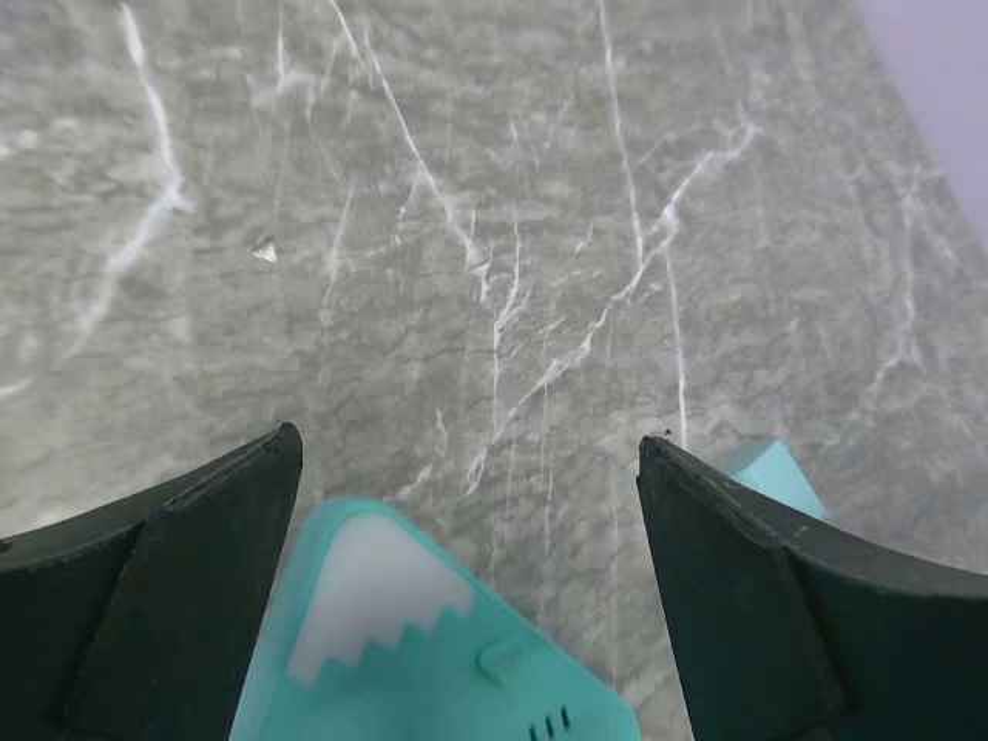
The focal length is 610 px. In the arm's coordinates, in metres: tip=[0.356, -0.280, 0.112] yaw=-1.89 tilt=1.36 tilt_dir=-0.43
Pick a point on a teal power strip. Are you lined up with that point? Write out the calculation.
Teal power strip: pixel (386, 644)
Spot straight below the gripper: (368, 519)
Offset right in the image: about -0.001 m
Offset up in the image: about -0.044 m
Image right, in the arm's axes = (cos(yaw), sin(yaw)) = (cos(-1.89), sin(-1.89)) = (-0.314, -0.949)
Image up, in the arm's axes = (-sin(yaw), cos(yaw)) = (0.949, -0.314)
Move = offset right * image right + offset up * image up = -0.001 * (-0.314, -0.949) + (-0.044) * (0.949, -0.314) = (-0.041, 0.015) m
Target = tip + move = (0.356, -0.280) + (-0.041, 0.015) = (0.315, -0.265) m
Distance to move = sqrt((-0.041)^2 + 0.015^2) = 0.044 m
Lined up (within 0.02 m)? 0.044 >= 0.02, so no
